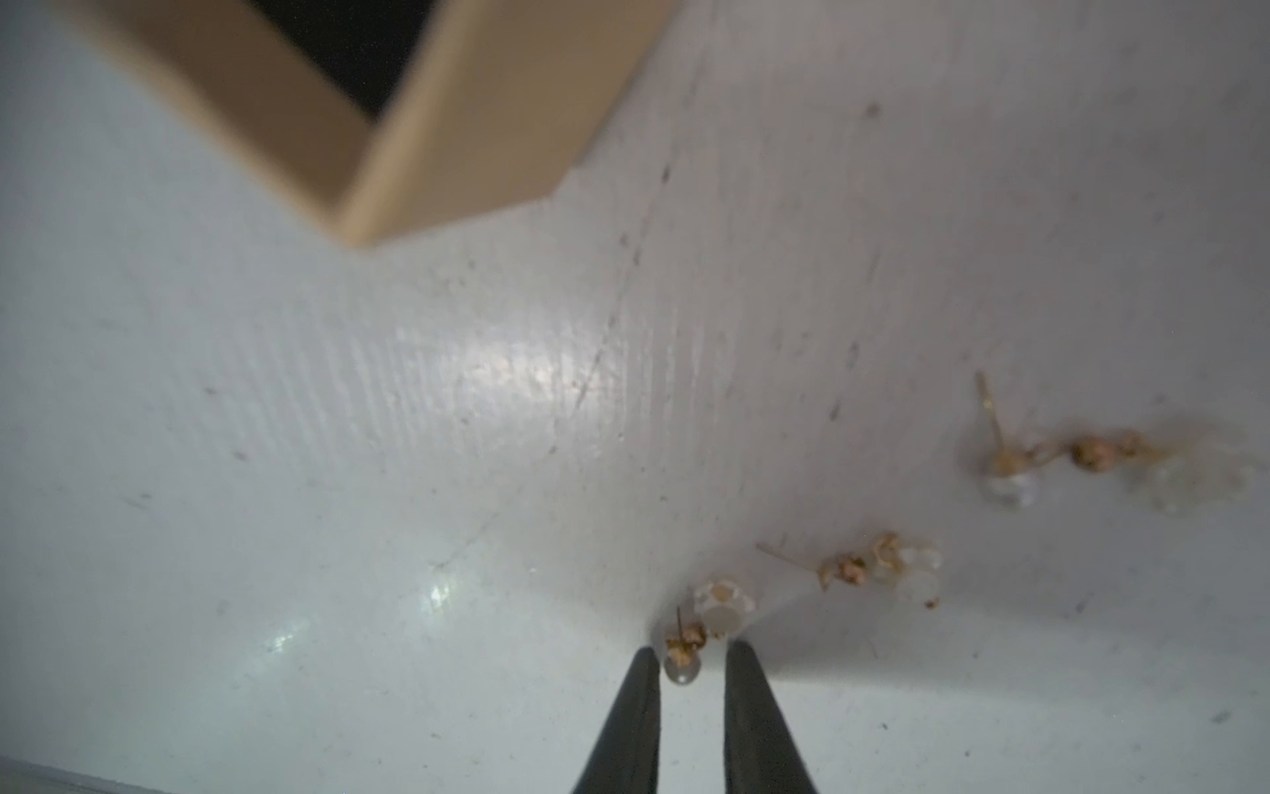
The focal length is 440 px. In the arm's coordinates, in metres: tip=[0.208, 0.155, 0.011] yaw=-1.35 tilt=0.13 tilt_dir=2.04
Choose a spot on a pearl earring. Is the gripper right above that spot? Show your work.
Pearl earring: pixel (682, 665)
Going straight down, the gripper lands at: (672, 664)
Gap right in the image: about 0.002 m
Gap up in the image: about 0.003 m
Image right, in the arm's axes = (cos(yaw), sin(yaw)) = (cos(-1.35), sin(-1.35)) = (0.219, -0.976)
Image up, in the arm's axes = (-sin(yaw), cos(yaw)) = (0.976, 0.219)
Move = gap right * image right + gap up * image up = 0.002 * (0.219, -0.976) + 0.003 * (0.976, 0.219) = (0.003, -0.001) m
Goal = tip + move = (0.208, 0.155) + (0.003, -0.001) = (0.211, 0.154) m
Distance to move = sqrt(0.003^2 + (-0.001)^2) = 0.003 m
Lined up (within 0.02 m)? 0.003 < 0.02, so yes
